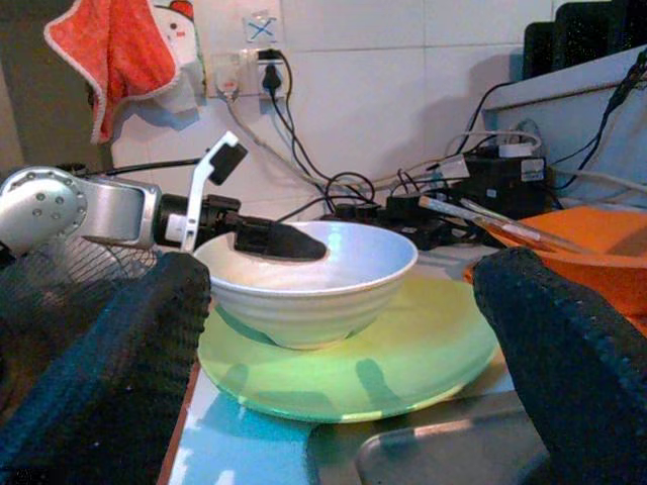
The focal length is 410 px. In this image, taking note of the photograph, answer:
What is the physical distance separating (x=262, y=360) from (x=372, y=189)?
611 mm

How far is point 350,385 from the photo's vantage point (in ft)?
0.77

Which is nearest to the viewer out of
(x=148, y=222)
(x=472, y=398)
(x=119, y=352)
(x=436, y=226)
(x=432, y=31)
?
(x=119, y=352)

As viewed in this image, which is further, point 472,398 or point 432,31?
point 432,31

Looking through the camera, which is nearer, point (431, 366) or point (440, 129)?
point (431, 366)

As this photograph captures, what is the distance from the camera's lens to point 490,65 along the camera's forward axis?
842 mm

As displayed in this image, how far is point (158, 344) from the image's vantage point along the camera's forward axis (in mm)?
71

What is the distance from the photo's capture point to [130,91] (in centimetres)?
67.1

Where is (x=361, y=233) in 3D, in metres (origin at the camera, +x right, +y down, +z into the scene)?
(0.034, -0.001, 0.377)

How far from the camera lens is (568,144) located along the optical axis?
0.66 meters

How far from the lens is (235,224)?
1.192 ft

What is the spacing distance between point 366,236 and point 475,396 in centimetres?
17.6

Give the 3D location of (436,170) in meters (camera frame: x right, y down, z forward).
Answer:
(0.206, -0.119, 0.746)

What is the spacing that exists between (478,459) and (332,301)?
0.358 ft

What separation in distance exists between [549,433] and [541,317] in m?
0.02

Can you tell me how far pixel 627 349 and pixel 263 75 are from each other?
2.557 feet

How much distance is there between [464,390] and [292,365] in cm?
10.8

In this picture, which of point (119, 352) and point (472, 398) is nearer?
point (119, 352)

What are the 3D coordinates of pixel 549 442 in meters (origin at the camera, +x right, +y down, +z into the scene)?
(0.042, 0.039, 0.076)

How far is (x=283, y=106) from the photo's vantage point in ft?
2.58

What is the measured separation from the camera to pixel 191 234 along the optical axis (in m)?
0.35

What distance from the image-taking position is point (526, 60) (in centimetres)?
78.2

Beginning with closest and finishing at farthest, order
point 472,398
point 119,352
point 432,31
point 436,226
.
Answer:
point 119,352, point 472,398, point 436,226, point 432,31
